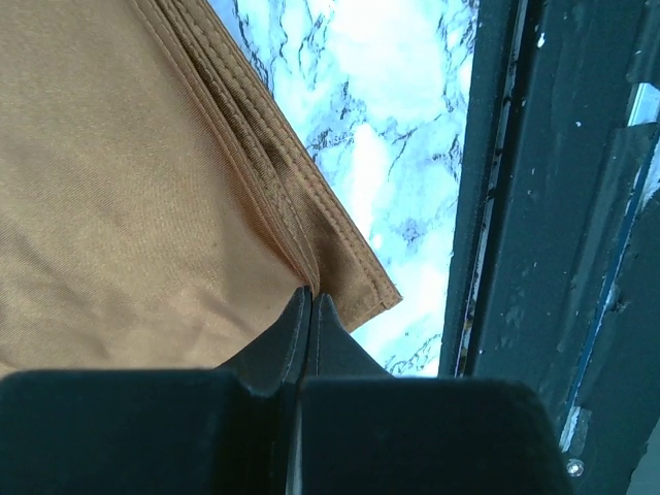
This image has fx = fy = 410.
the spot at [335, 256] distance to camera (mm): 147
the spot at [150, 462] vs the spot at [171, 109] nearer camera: spot at [150, 462]
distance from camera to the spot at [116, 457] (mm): 29
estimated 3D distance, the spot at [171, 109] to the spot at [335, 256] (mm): 72
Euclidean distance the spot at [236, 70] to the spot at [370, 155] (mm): 55
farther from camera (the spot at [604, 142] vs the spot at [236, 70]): spot at [604, 142]
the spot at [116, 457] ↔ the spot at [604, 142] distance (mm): 195
